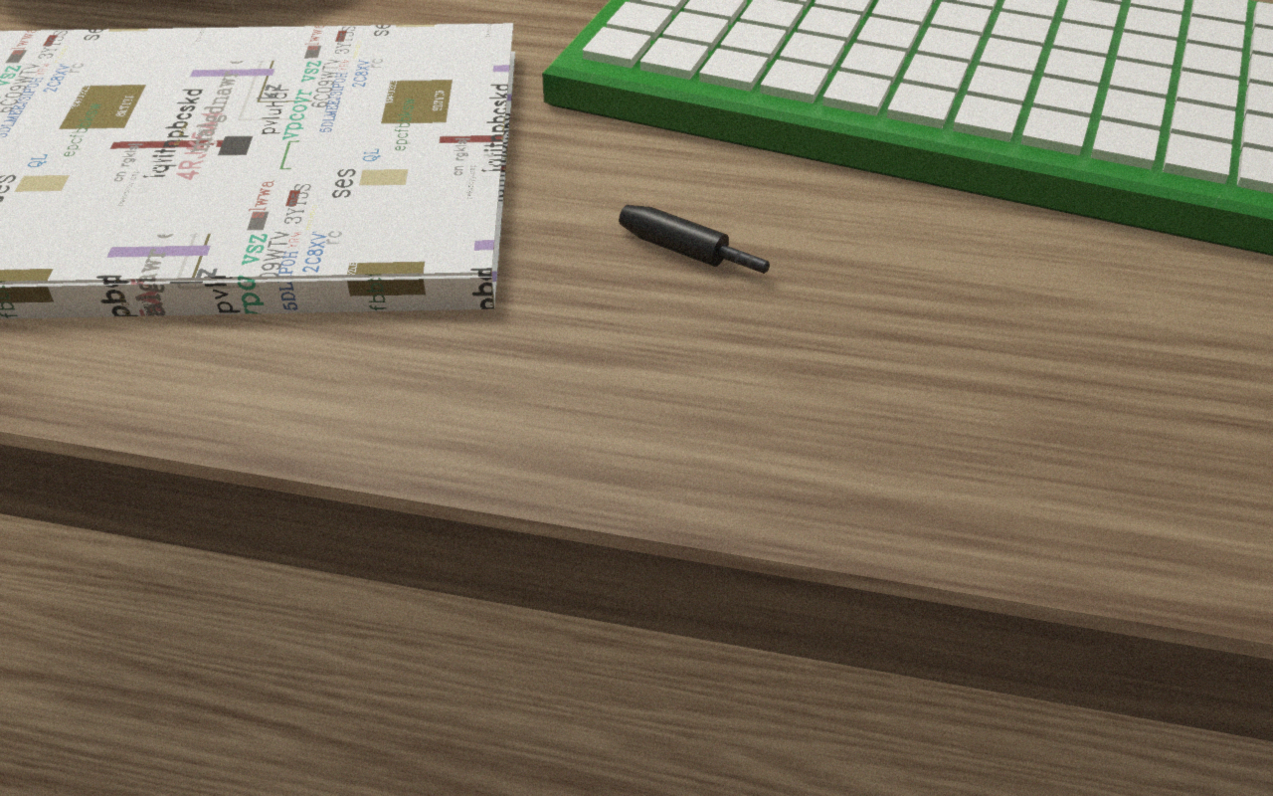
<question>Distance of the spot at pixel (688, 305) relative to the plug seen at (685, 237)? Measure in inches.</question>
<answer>0.8 inches</answer>
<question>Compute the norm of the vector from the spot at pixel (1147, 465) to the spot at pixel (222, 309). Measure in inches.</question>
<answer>8.8 inches</answer>
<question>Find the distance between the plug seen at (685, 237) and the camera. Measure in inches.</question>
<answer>13.1 inches</answer>
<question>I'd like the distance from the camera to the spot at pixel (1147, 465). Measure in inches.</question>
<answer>11.1 inches</answer>
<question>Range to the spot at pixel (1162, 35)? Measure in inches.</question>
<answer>15.6 inches</answer>
